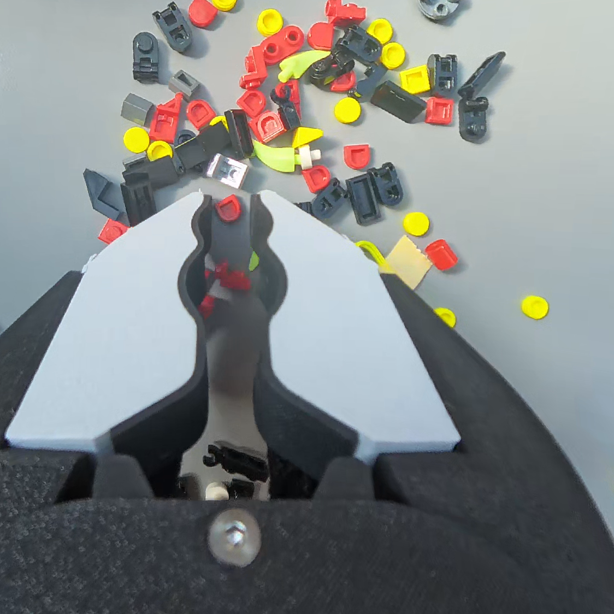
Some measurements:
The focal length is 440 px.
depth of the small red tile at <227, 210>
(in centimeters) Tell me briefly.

About 14.0 centimetres from the camera.

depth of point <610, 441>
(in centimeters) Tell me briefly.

About 20.1 centimetres from the camera.

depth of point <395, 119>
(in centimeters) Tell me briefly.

About 14.8 centimetres from the camera.

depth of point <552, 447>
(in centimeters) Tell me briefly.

About 7.5 centimetres from the camera.

